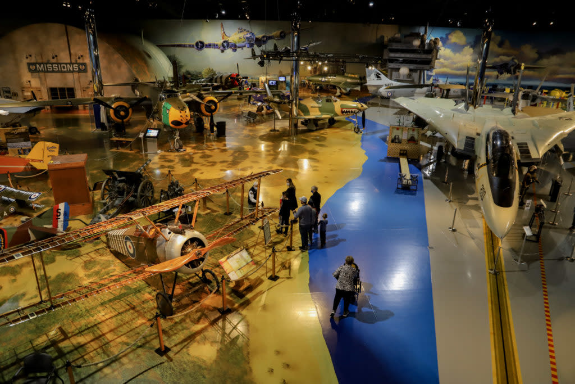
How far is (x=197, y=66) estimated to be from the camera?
3691cm

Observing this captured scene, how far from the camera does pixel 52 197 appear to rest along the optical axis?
1280cm

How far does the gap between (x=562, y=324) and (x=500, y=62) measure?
1608 inches

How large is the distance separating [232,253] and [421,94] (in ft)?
98.4

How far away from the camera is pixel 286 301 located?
306 inches

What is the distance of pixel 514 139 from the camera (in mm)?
12789

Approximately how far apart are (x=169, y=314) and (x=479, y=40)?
4506 centimetres

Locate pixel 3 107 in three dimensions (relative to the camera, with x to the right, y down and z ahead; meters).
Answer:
(-13.50, -4.01, 15.96)

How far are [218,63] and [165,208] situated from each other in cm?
3357

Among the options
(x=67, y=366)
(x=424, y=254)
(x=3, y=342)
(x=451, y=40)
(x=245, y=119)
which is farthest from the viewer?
(x=451, y=40)

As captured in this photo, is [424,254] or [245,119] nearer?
[424,254]

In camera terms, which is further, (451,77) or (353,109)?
(451,77)

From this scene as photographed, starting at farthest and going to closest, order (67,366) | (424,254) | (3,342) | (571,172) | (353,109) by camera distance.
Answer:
(353,109), (571,172), (424,254), (3,342), (67,366)

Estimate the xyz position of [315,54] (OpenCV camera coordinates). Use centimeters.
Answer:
(179, -871, 2123)

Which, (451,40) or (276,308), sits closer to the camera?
(276,308)

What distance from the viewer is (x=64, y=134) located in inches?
851

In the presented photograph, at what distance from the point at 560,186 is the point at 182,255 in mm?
13394

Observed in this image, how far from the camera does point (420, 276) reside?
878 cm

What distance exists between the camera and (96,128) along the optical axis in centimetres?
2298

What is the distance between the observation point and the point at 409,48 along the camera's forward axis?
117 feet

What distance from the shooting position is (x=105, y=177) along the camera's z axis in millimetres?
14672

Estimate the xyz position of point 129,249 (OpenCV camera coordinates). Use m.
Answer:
(-3.69, 1.36, 7.86)

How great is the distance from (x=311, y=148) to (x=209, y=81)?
69.5 feet
